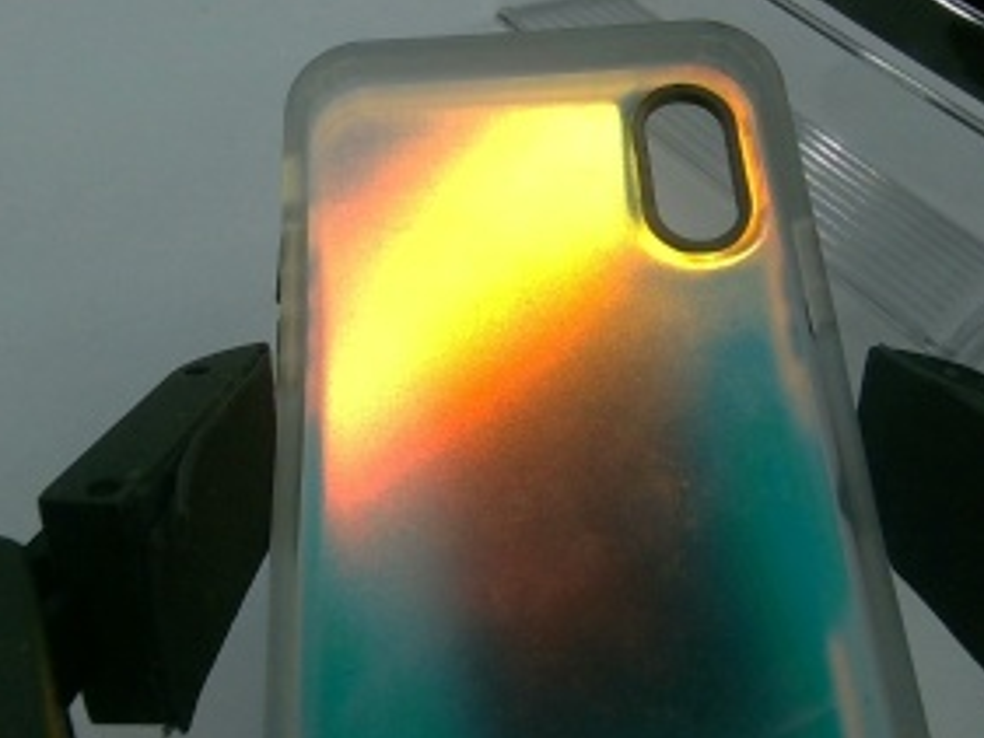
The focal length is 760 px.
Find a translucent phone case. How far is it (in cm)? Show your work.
Position in the image: (569, 470)
Edge pixels: (278, 410), (852, 410)
Size in the image = 852 - 278 = 574 px
Actual size ≈ 6.5 cm
Distance = focal length * actual size / size in the image = 760 * 6.5 / 574 = 8.6 cm
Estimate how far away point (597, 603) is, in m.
0.08
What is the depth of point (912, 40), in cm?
31.7
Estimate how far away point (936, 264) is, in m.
0.31
